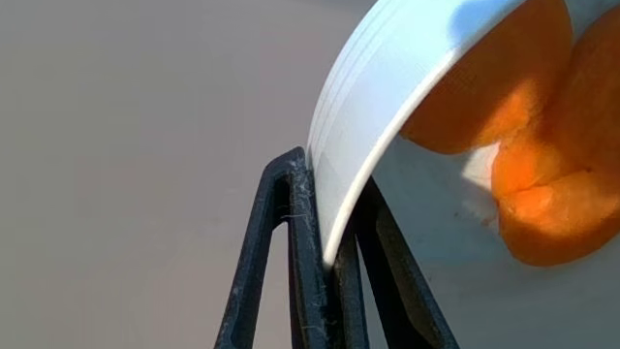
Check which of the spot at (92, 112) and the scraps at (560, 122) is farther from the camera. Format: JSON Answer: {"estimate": "spot at (92, 112)"}
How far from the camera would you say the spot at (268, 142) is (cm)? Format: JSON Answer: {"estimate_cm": 32.1}
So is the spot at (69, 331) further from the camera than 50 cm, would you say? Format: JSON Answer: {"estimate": false}
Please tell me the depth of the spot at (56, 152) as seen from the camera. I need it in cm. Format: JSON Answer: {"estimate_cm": 21.4}
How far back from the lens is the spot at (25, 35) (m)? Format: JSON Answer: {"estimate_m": 0.196}
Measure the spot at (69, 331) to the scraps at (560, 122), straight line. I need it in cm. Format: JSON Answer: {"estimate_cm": 19.2}
